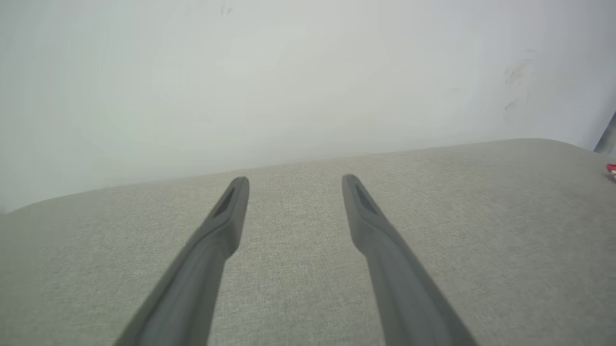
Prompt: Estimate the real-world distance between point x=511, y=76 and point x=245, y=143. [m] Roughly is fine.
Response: About 0.72 m

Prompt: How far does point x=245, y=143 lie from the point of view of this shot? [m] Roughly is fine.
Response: About 0.57 m

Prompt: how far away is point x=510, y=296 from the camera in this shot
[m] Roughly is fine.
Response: About 0.18 m

